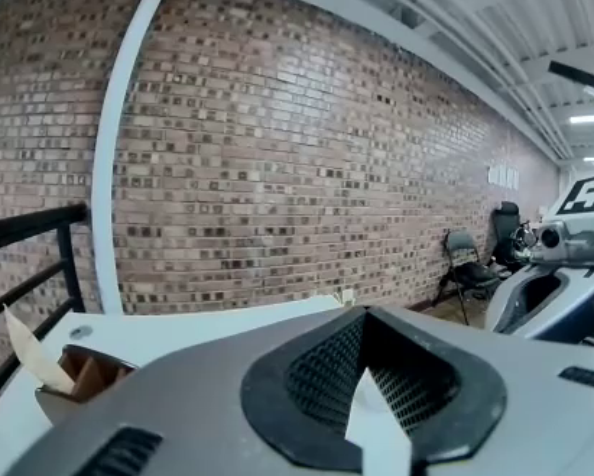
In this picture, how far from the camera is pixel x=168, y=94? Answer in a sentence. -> Pixel x=168, y=94 has a depth from the camera of 95.1 centimetres.
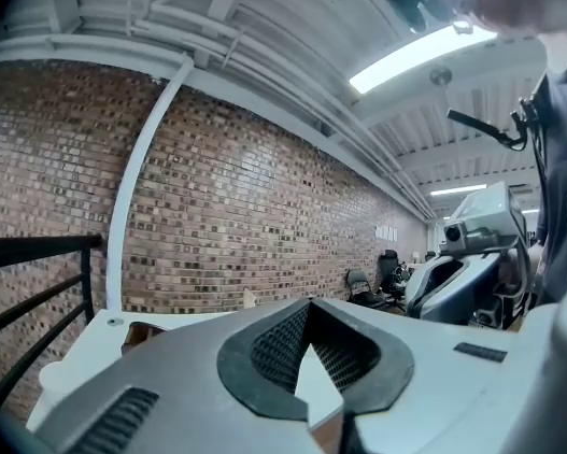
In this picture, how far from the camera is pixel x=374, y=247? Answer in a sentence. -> Pixel x=374, y=247 has a depth from the camera of 262.4 centimetres.
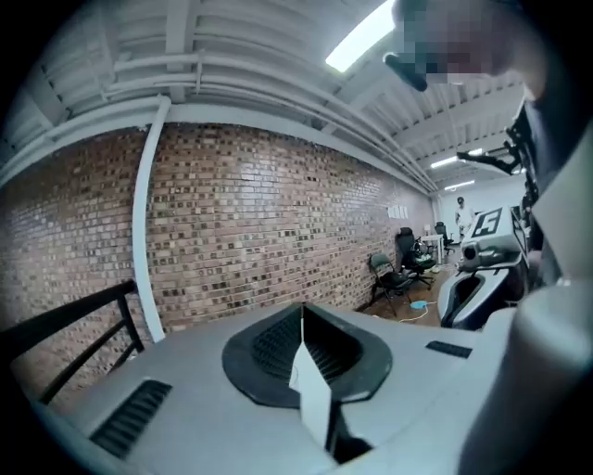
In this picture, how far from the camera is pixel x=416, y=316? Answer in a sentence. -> Pixel x=416, y=316 has a depth from the camera of 126.8 centimetres.
